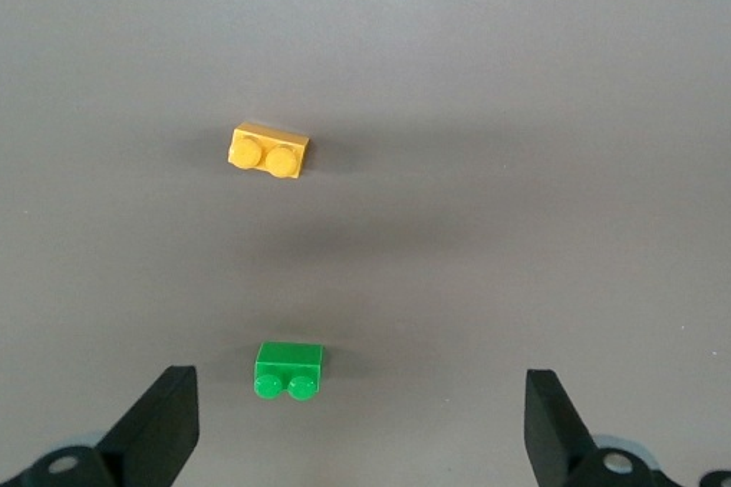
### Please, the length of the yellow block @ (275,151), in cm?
Looks like 6.0 cm.

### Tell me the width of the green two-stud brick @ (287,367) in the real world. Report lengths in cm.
About 6.3 cm across.

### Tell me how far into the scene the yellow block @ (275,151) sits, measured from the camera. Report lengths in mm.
It's roughly 474 mm from the lens.

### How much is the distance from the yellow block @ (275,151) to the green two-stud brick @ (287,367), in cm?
Around 21.6 cm.

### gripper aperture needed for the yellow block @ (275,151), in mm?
Around 38 mm, I'd say.

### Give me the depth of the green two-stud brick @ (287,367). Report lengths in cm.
Roughly 53.7 cm.

